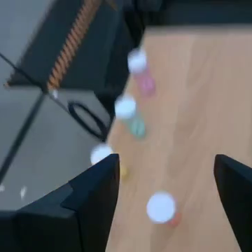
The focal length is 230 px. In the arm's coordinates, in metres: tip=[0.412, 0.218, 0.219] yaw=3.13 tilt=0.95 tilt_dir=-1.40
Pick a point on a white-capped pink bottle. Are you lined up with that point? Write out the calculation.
White-capped pink bottle: at (161, 209)
Spot straight below the gripper: (193, 228)
Error right in the picture ≈ -0.023 m
Error up in the picture ≈ 0.008 m
Picture right, in the arm's axes = (cos(yaw), sin(yaw)) = (cos(3.13), sin(3.13)) = (-1.000, 0.012)
Picture up, in the arm's axes = (-sin(yaw), cos(yaw)) = (-0.012, -1.000)
Move = error right * picture right + error up * picture up = -0.023 * (-1.000, 0.012) + 0.008 * (-0.012, -1.000) = (0.023, -0.008) m
New position = tip + move = (0.412, 0.218) + (0.023, -0.008) = (0.435, 0.210) m
Distance to move = sqrt(0.023^2 + (-0.008)^2) = 0.024 m
Lined up (within 0.02 m)? 0.024 >= 0.02, so no
